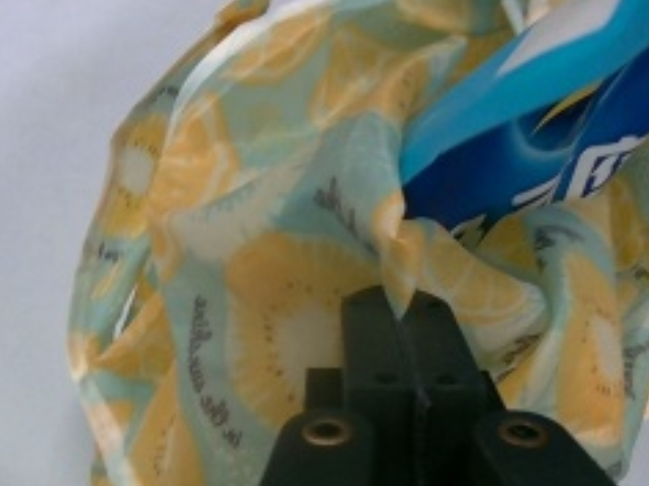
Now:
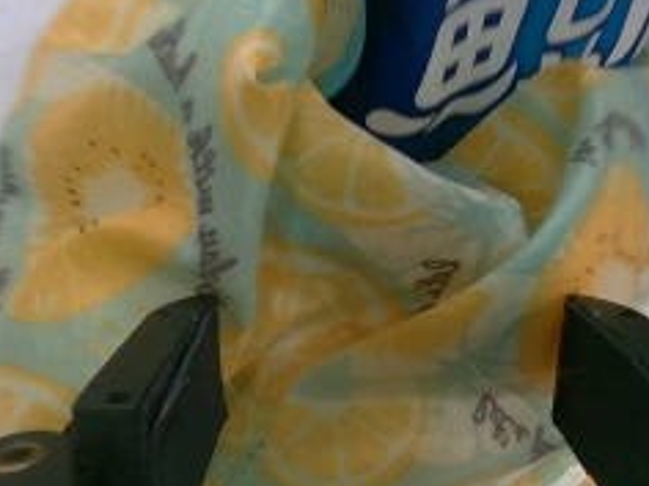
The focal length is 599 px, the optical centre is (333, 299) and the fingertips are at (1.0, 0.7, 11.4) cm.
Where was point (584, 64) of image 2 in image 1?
[519, 293]
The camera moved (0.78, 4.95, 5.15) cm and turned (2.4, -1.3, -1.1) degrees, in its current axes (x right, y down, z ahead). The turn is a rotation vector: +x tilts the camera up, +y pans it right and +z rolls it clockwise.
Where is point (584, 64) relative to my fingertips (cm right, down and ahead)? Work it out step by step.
In image 1: (519, 293)
Lens distortion: small
Corrected for the turn = (519, 293) rotated by (-2.4, 1.3, 1.1) degrees = (534, 322)
Shift in y = 322 - 64 = 258 px
Pixels from centre = 322 - 299 = 23 px
Depth = (focal length · move down - pixels from centre · move ahead) / shift = (599 · 4.95 - 23 · 5.15) / 258 = (2965.05 - 118.45) / 258 = 2846.6 / 258 = 11.0 cm
Right of the camera = (x - centre x) · depth / focal length = (584 - 333) · 11.0 / 599 = 4.6 cm
Down from the camera = (y - centre y) · depth / focal length = (64 - 299) · 11.0 / 599 = -4.3 cm
Offset = (right, down, depth) - fingertips = (4.6, -4.3, 11.0) - (1.0, 0.7, 11.4) = (3.6, -5.0, -0.4) cm
Between the fingers? no
